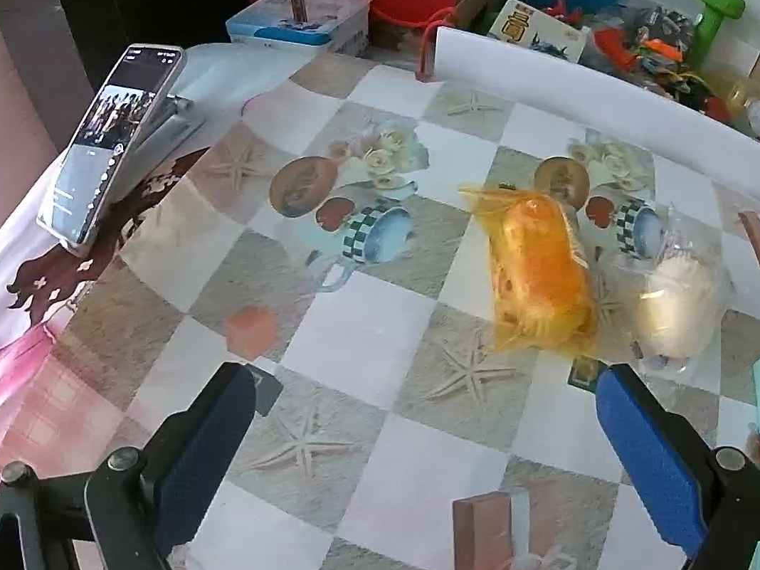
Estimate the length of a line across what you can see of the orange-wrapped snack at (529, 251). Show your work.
Physical size ≈ 8.2 cm
Edges: (516, 191), (550, 349)
Size in pixels = √((550 - 516)² + (349 - 191)²) = 162 px
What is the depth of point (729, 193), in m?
0.31
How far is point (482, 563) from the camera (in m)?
0.16
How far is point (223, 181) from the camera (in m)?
0.26
